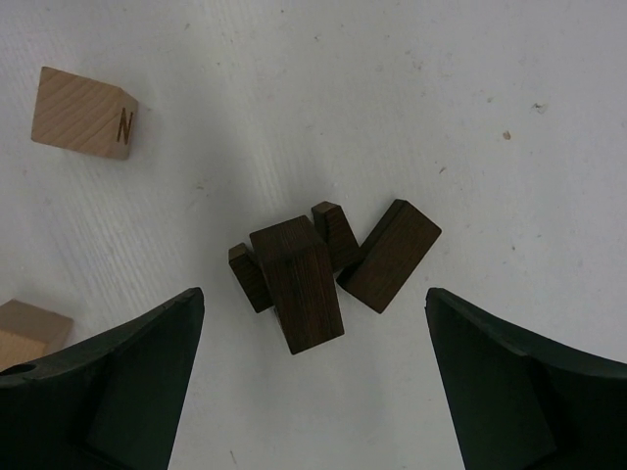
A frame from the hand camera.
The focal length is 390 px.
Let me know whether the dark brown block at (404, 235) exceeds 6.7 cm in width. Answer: Nope.
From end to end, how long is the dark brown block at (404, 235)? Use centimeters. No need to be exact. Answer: 6 cm.
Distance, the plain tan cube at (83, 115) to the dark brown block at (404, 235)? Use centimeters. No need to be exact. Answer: 16 cm.
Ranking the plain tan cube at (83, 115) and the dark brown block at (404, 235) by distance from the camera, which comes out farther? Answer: The dark brown block.
